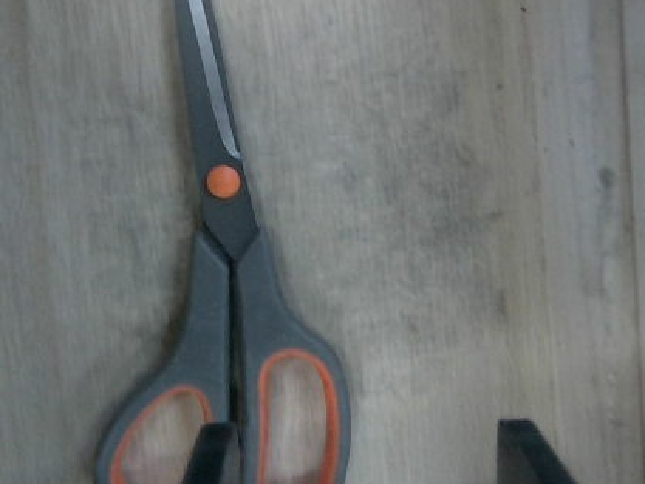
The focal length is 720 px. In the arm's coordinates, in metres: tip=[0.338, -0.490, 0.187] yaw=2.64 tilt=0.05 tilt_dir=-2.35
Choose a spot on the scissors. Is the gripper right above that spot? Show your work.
Scissors: at (242, 337)
Where the gripper would land: (349, 364)
Error right in the picture ≈ -0.032 m
Error up in the picture ≈ 0.013 m
Picture right, in the arm's axes = (cos(yaw), sin(yaw)) = (cos(2.64), sin(2.64)) = (-0.877, 0.481)
Picture up, in the arm's axes = (-sin(yaw), cos(yaw)) = (-0.481, -0.877)
Move = error right * picture right + error up * picture up = -0.032 * (-0.877, 0.481) + 0.013 * (-0.481, -0.877) = (0.022, -0.027) m
Target = tip + move = (0.338, -0.490) + (0.022, -0.027) = (0.360, -0.517) m
Distance to move = sqrt(0.022^2 + (-0.027)^2) = 0.035 m
Lined up (within 0.02 m)? 0.035 >= 0.02, so no
